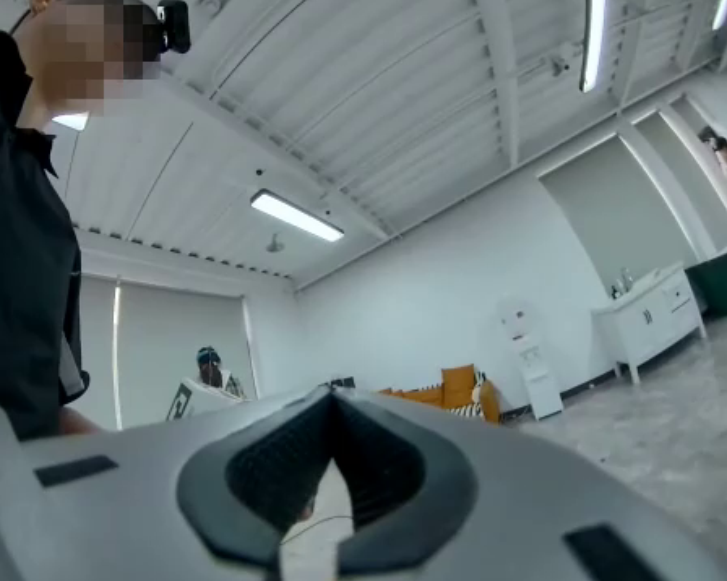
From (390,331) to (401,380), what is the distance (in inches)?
27.00

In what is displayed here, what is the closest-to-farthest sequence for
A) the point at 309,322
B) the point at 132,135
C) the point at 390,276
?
the point at 132,135, the point at 390,276, the point at 309,322

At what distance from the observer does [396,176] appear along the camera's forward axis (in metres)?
2.433

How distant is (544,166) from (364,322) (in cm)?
333.4

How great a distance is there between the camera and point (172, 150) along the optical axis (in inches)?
51.90

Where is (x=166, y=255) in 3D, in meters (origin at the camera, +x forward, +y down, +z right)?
(2.344, -0.382, -2.334)

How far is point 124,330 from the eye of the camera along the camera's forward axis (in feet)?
6.334

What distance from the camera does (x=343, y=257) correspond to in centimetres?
365.9

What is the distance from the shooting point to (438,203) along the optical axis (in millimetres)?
3076

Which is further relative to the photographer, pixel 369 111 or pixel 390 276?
pixel 390 276

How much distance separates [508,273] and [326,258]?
2489mm

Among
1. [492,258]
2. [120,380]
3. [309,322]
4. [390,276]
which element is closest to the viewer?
[120,380]

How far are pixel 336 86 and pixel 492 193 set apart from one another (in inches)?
97.91

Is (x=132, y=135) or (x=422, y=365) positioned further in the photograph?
(x=422, y=365)

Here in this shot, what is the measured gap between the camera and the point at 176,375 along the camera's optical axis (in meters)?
2.278

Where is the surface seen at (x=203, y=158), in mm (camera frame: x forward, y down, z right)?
(1493, -1022, -1229)

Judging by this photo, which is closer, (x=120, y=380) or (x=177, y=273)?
(x=120, y=380)

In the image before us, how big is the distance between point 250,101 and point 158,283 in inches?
89.24

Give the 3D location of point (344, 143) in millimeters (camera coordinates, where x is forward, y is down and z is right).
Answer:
(1864, -1254, -140)

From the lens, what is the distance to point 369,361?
3546mm

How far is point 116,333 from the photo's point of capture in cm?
183.8

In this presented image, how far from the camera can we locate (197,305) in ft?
9.113

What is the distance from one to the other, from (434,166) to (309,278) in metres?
2.596
